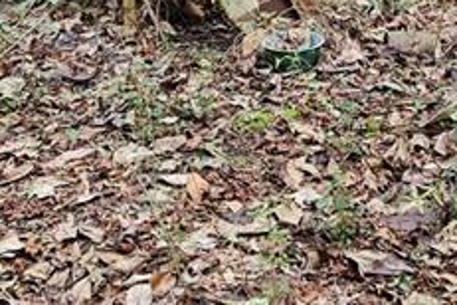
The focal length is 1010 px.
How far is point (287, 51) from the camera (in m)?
4.117
